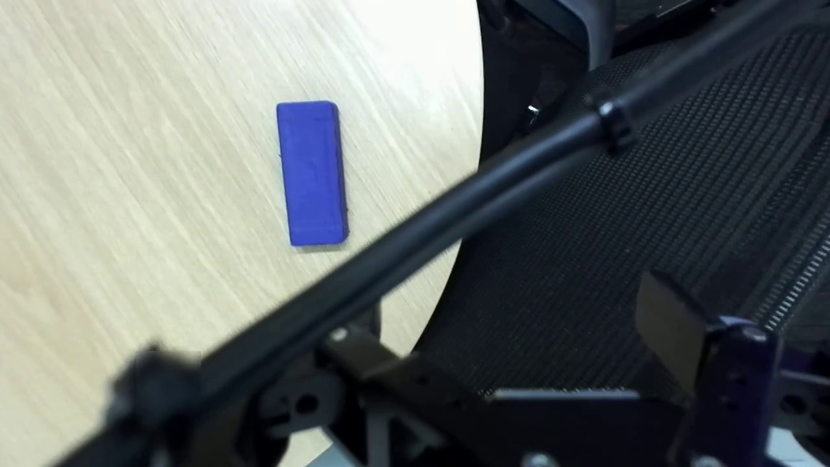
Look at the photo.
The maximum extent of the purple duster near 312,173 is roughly five inches.
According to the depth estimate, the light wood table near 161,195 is seventeen inches from the camera.
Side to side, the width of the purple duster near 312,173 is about two inches.
